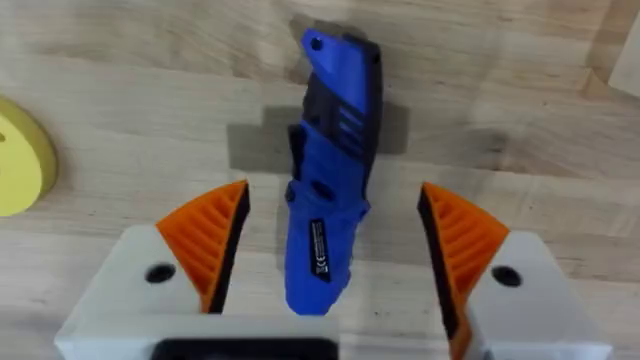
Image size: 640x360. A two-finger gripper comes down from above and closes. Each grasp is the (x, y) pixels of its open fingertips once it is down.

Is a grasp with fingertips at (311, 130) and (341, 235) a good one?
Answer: No

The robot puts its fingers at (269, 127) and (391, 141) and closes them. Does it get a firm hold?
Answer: Yes

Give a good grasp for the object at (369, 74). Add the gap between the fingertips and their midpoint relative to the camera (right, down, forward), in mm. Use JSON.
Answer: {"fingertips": [[271, 174], [384, 179]], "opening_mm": 77, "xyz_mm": [2, 2, 247]}

